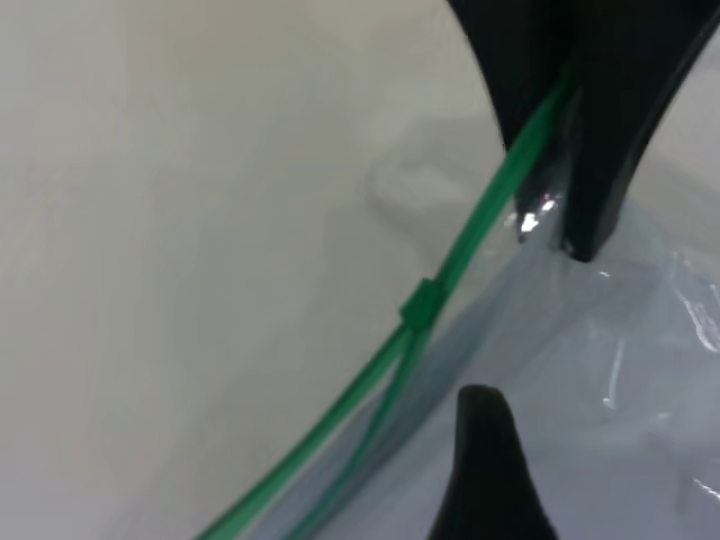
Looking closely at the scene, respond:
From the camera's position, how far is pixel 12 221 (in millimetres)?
354

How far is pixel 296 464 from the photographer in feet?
0.917

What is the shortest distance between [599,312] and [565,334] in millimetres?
15

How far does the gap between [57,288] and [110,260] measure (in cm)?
3.0

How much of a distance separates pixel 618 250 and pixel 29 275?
0.273 m

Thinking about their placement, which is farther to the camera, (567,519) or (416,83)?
(416,83)

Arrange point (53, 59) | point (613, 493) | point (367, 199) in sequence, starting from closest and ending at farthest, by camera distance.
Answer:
point (613, 493) → point (367, 199) → point (53, 59)

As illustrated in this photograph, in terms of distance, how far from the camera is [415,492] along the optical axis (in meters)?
0.090

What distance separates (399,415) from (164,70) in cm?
21.3

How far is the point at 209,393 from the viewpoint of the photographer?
299 millimetres

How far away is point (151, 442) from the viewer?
0.986ft

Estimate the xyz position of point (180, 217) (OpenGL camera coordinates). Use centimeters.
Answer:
(-8.8, 2.9, -32.7)

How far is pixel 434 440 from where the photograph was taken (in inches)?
4.08

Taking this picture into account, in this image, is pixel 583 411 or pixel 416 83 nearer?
pixel 583 411

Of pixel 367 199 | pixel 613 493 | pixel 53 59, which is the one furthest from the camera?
pixel 53 59

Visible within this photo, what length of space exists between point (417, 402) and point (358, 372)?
0.027 meters

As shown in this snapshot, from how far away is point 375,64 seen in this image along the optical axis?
1.048ft

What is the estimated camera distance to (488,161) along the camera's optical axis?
292mm

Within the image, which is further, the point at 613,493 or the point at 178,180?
the point at 178,180

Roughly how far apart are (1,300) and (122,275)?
6.7 centimetres

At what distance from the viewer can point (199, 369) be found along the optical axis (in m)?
0.303

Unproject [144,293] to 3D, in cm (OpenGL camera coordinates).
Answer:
(-10.3, -0.7, -32.1)

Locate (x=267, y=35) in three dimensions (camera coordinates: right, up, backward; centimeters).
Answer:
(-4.9, 11.9, -34.0)
